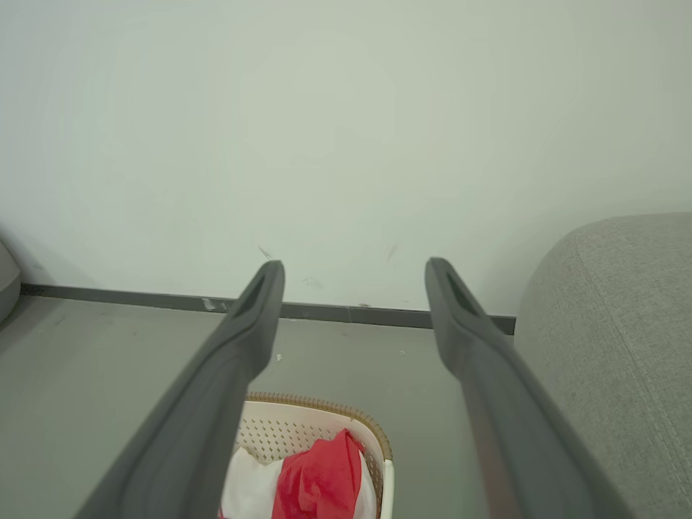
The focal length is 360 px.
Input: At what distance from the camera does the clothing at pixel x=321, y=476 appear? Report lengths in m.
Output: 0.41 metres.
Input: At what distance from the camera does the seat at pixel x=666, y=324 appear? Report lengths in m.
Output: 0.26 metres.
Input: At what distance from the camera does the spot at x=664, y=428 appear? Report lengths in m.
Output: 0.22 metres.
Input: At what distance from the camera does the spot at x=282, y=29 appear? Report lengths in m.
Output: 0.47 metres.
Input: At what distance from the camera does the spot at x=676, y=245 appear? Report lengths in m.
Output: 0.32 metres.
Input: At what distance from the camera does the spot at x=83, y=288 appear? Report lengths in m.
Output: 0.97 metres.
